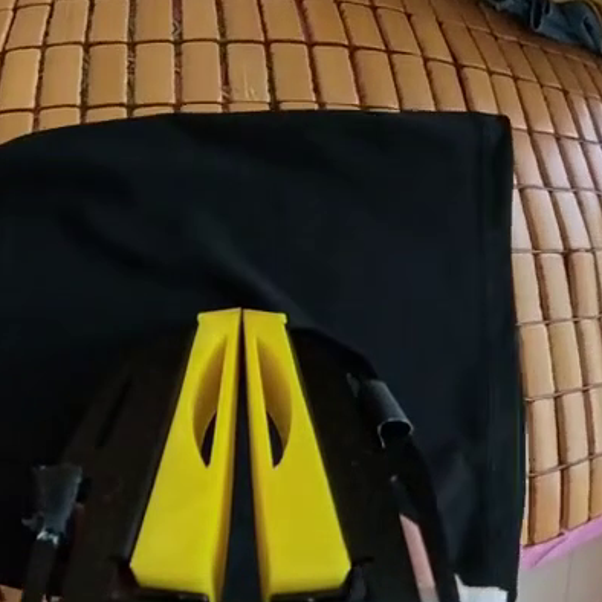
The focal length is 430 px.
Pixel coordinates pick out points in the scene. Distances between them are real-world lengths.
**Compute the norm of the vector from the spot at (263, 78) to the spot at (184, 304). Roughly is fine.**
13 cm.

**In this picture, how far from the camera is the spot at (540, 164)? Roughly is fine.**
26 cm.

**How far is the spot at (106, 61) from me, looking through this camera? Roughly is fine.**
20 cm.

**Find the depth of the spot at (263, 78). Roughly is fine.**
22 cm.

